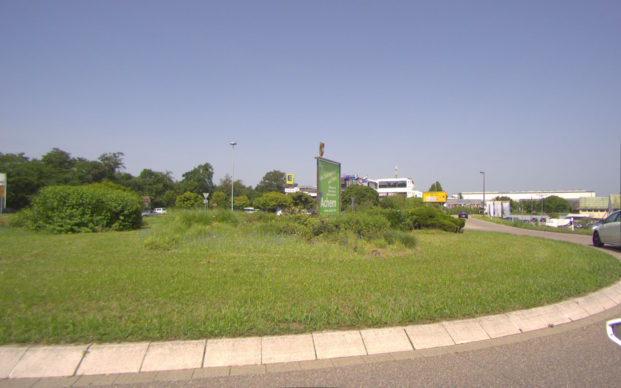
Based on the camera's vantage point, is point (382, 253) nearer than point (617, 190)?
Yes

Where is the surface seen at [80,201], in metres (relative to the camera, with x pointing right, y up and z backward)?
(-8.77, -0.19, -12.01)

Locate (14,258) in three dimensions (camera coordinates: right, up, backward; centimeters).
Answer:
(-565, -113, -602)

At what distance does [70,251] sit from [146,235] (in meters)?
1.54

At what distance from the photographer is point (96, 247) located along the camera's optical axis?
23.1 ft

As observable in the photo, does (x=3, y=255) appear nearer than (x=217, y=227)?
Yes

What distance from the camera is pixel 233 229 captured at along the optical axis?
29.9 feet

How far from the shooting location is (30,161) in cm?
6914

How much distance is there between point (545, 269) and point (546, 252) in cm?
320

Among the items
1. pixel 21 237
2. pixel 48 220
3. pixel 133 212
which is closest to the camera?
pixel 21 237

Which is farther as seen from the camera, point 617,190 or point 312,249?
point 617,190

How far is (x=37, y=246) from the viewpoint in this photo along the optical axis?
24.0 ft

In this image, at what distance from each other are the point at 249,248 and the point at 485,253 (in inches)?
235

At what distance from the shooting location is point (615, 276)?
6012mm

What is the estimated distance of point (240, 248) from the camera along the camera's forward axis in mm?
7329

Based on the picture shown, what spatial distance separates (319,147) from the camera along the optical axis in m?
14.6

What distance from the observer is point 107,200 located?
12.5 m

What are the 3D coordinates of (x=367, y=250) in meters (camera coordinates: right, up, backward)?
(1.33, -1.25, -7.70)

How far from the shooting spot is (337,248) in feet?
25.1

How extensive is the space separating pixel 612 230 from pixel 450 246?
27.8ft

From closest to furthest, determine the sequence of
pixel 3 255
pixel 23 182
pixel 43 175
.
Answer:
pixel 3 255 < pixel 23 182 < pixel 43 175

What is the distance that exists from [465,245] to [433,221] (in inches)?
282

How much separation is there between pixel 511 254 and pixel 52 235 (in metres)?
12.6
